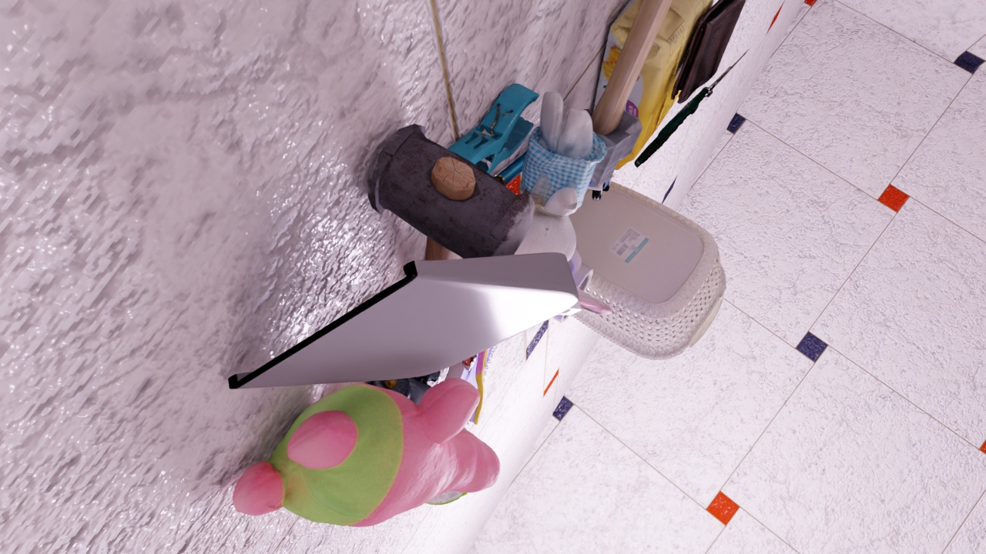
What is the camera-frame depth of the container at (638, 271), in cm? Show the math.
Opposite edges: (647, 197), (647, 358)
Actual size across the line of sight ≈ 21.5 cm
Size in the image = 358 - 197 = 161 px
Focal length ≈ 710 px
Depth = focal length * actual size / size in the image = 710 * 21.5 / 161 = 94.8 cm
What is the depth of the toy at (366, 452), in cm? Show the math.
Opposite edges: (234, 508), (476, 435)
Actual size across the line of sight ≈ 19.4 cm
Size in the image = sqrt((476 - 234)^2 + (508 - 435)^2) = 253 px
Depth = focal length * actual size / size in the image = 710 * 19.4 / 253 = 54.4 cm
